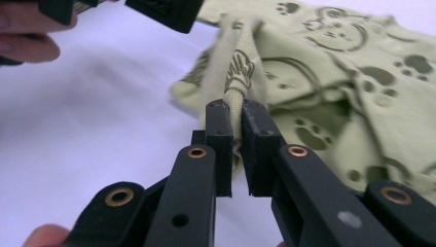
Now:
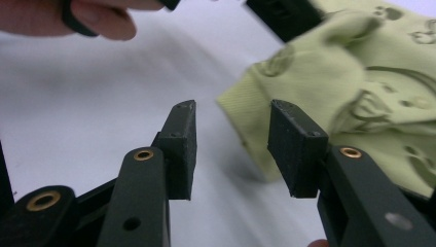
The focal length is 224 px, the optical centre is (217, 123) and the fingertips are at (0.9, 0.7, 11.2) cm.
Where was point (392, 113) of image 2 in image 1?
[270, 97]
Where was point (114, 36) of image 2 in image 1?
[36, 59]
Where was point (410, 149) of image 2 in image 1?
[300, 121]
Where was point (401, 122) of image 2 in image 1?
[280, 103]
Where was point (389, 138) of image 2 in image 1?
[282, 116]
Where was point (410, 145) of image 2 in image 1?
[300, 118]
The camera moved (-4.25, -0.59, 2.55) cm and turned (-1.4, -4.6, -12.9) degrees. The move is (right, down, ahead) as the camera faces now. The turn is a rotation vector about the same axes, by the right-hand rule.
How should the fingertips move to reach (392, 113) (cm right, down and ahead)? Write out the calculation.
Match in image 1: (270, 97)
Lens distortion: small
Without the rotation = (270, 97) rotated by (1.4, 4.6, 12.9) degrees = (295, 106)
Disparity in x = 295 - 392 = -97 px
Pixels from centre = 295 - 217 = 78 px
Depth = (focal length * move right - pixels from centre * move ahead) / disparity = (224 * (-4.25) - 78 * 2.55) / (-97) = (-952 - 198.9) / (-97) = -1150.9 / (-97) = 11.9 cm
Right of the camera = (x - centre x) * depth / focal length = (392 - 217) * 11.9 / 224 = 9.3 cm
Down from the camera = (y - centre y) * depth / focal length = (113 - 123) * 11.9 / 224 = -0.5 cm
From the fingertips = (right, down, depth) - fingertips = (9.3, -0.5, 11.9) - (0.9, 0.7, 11.2) = (8.4, -1.2, 0.7) cm
Between the fingers? no
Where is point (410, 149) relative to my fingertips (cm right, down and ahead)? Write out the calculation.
Match in image 1: (300, 121)
Lens distortion: small
Without the rotation = (300, 121) rotated by (1.4, 4.6, 12.9) degrees = (320, 137)
Disparity in x = 320 - 410 = -90 px
Pixels from centre = 320 - 217 = 103 px
Depth = (focal length * move right - pixels from centre * move ahead) / disparity = (224 * (-4.25) - 103 * 2.55) / (-90) = (-952 - 262.65) / (-90) = -1214.65 / (-90) = 13.5 cm
Right of the camera = (x - centre x) * depth / focal length = (410 - 217) * 13.5 / 224 = 11.6 cm
Down from the camera = (y - centre y) * depth / focal length = (149 - 123) * 13.5 / 224 = 1.6 cm
From the fingertips = (right, down, depth) - fingertips = (11.6, 1.6, 13.5) - (0.9, 0.7, 11.2) = (10.7, 0.9, 2.3) cm
Between the fingers? no
